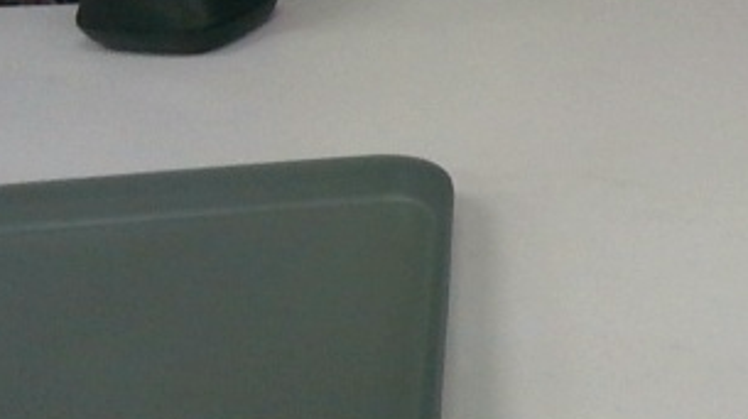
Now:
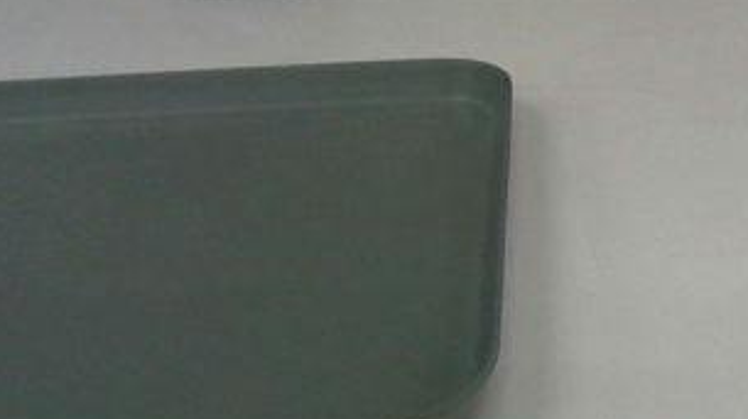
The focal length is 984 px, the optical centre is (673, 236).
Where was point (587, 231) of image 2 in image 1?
[534, 369]
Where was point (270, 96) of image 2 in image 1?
[192, 200]
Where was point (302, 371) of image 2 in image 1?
out of view
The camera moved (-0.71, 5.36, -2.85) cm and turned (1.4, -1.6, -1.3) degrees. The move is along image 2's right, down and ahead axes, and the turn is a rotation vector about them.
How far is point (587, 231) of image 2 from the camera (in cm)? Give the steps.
In image 1: (534, 369)
Lens distortion: small
With the camera's turn undone = (534, 369) rotated by (-1.4, 1.6, 1.3) degrees = (558, 390)
Parallax in y = 390 - 231 = 159 px
Pixels from centre = 390 - 236 = 154 px
Depth = (focal length * move down - pixels from centre * move ahead) / parallax = (984 * 5.36 - 154 * (-2.85)) / 159 = (5274.24 - (-438.9)) / 159 = 5713.14 / 159 = 35.9 cm
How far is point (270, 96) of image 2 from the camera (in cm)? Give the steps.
In image 1: (192, 200)
Lens distortion: small
With the camera's turn undone = (192, 200) rotated by (-1.4, 1.6, 1.3) degrees = (227, 214)
Parallax in y = 214 - 96 = 118 px
Pixels from centre = 214 - 236 = -22 px
Depth = (focal length * move down - pixels from centre * move ahead) / parallax = (984 * 5.36 - (-22) * (-2.85)) / 118 = (5274.24 - 62.7) / 118 = 5211.54 / 118 = 44.2 cm
